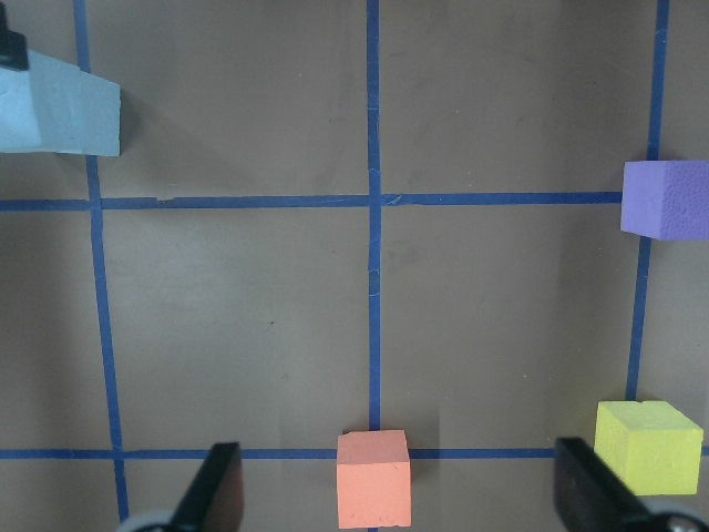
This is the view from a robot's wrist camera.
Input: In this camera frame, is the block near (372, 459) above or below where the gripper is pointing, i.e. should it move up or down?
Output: Down
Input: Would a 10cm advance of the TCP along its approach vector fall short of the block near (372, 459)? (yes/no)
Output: Yes
